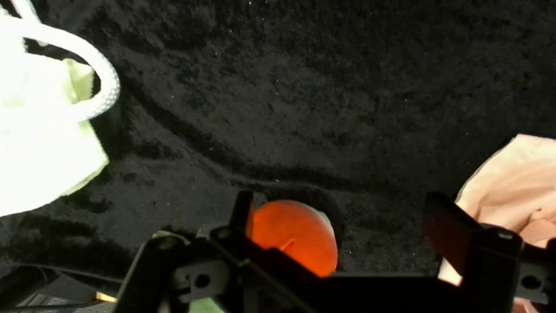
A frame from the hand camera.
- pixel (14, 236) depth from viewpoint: 12.5 in
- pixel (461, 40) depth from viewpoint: 9.1 in
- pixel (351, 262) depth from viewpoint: 11.3 in
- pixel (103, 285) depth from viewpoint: 12.2 in
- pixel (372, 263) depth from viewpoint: 11.2 in
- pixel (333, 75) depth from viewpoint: 9.9 in
